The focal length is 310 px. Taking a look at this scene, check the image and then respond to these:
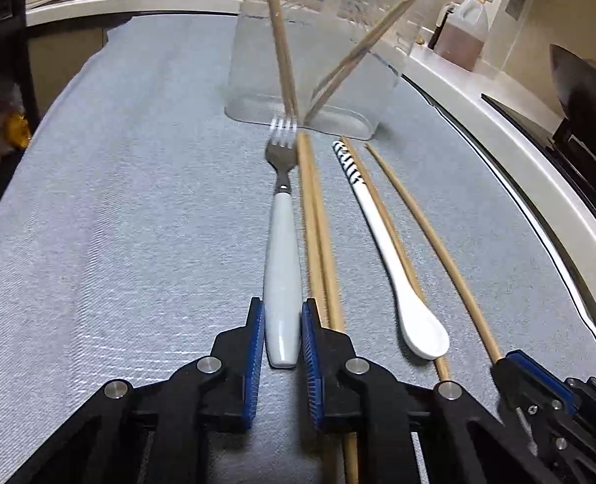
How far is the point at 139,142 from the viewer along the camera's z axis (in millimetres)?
188

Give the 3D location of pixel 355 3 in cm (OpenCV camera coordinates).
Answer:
(4.5, -17.6, 17.1)

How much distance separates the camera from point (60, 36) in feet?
1.370

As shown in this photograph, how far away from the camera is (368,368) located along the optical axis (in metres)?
0.080

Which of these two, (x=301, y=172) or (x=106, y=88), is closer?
(x=301, y=172)

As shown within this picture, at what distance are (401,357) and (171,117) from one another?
0.235 meters

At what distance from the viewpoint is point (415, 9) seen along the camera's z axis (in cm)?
17.6

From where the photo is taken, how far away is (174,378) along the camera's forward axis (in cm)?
7.2

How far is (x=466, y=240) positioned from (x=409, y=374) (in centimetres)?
12.9

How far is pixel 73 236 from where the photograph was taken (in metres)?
0.128

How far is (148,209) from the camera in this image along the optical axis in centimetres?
15.4

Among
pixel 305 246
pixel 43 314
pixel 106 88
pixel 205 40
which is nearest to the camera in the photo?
pixel 43 314

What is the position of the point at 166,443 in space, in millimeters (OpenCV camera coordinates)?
(-27, 44, 50)

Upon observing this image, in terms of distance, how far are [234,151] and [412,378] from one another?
0.182m

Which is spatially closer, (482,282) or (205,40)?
(482,282)

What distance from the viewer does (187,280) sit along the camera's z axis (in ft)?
0.441

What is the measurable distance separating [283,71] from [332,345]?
0.685 ft

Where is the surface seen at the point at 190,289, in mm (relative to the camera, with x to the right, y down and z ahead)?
(-49, 22, 132)

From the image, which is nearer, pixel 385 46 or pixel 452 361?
pixel 452 361

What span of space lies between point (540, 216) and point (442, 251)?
198 mm

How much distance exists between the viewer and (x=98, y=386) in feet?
0.298

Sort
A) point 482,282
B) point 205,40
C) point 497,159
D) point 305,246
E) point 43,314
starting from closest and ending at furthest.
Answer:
point 43,314, point 305,246, point 482,282, point 497,159, point 205,40

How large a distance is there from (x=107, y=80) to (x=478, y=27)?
901mm
